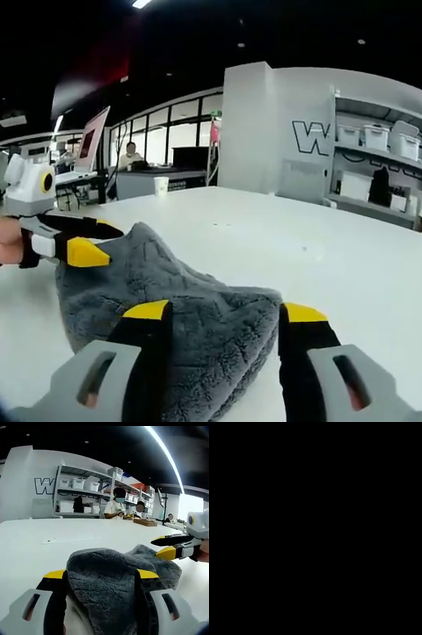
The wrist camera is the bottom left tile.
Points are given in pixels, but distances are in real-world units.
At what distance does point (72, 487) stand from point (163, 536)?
2.099 metres

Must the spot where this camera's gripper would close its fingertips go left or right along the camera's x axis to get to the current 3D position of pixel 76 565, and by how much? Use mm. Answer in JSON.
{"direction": "left", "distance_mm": 33}

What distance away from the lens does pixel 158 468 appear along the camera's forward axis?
2.562m

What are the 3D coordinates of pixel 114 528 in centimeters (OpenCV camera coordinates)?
(8.1, -1.9, 73.3)

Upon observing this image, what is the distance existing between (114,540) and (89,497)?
2626mm

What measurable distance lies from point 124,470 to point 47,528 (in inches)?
153.11

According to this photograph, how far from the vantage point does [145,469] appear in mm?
2895

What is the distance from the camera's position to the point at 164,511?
5.719ft

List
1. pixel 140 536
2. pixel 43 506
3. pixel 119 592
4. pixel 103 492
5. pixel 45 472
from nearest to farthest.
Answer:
pixel 119 592 → pixel 140 536 → pixel 43 506 → pixel 45 472 → pixel 103 492

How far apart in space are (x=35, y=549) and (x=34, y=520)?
0.583m

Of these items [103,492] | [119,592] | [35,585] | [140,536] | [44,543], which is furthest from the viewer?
[103,492]

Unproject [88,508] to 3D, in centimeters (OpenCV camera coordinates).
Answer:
(-45.5, -61.8, 251.3)

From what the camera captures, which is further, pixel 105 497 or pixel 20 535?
pixel 105 497

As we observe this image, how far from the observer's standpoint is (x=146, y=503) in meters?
3.794

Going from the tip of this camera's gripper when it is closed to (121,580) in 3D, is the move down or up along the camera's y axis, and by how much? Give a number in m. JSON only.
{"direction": "down", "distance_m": 0.025}

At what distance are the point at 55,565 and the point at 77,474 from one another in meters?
2.659

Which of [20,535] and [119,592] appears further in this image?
[20,535]

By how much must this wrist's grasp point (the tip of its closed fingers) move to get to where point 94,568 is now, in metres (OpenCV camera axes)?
(-0.006, 0.009, 0.008)

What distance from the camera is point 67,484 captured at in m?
1.850

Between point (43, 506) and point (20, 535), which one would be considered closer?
point (20, 535)

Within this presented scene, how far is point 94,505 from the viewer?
2583 mm

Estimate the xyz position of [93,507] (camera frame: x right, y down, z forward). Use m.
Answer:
(-0.313, -0.664, 2.557)

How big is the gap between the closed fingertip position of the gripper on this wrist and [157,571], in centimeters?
12.1

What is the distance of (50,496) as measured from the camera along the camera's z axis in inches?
80.61

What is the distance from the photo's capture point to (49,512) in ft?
5.071

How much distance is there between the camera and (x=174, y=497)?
13.270ft

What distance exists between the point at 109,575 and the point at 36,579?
150 mm
